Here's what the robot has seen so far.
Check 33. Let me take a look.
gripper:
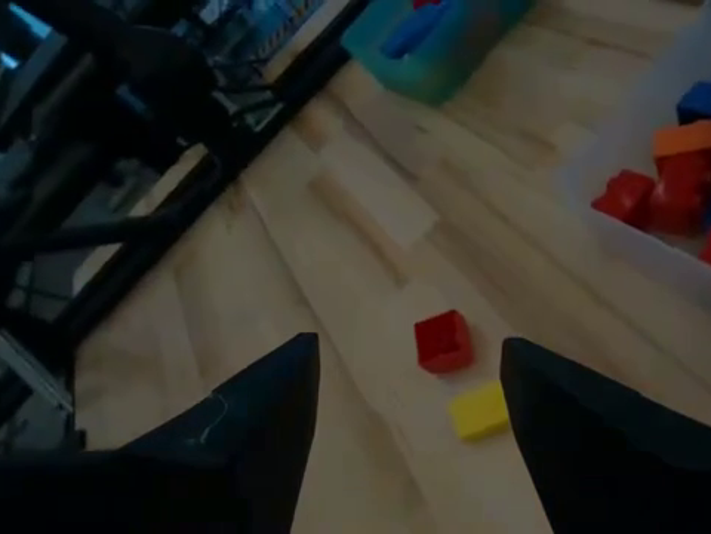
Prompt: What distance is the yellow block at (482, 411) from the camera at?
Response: Close to 0.282 m.

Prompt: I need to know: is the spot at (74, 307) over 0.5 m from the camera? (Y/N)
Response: Y

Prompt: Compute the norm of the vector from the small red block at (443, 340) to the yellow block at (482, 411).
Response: Around 0.050 m.

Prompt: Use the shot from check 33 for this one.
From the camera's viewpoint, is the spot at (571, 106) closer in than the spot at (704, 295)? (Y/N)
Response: N

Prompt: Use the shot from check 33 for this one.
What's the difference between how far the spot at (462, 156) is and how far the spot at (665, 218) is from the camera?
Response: Around 0.143 m deeper.

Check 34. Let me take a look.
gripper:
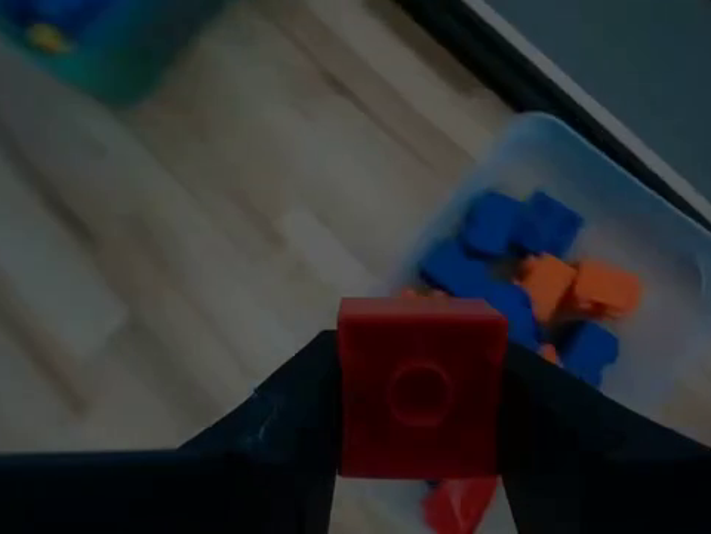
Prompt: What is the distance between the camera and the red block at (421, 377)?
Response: Maybe 0.088 m.

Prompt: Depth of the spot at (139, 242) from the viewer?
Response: About 0.295 m from the camera.

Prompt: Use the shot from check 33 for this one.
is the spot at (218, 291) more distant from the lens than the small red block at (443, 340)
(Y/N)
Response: Y

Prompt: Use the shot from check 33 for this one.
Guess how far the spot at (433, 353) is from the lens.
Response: Looks like 0.309 m.

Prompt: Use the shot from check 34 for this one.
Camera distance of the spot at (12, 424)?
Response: It's about 0.284 m away.

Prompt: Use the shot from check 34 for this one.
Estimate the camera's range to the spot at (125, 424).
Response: I'd estimate 0.279 m.

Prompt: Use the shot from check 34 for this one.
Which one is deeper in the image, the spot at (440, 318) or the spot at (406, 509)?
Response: The spot at (406, 509) lies farther out.

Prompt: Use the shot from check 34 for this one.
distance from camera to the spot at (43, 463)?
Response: I'd estimate 0.036 m.

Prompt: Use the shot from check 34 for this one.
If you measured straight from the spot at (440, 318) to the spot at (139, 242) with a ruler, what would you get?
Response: ~0.255 m

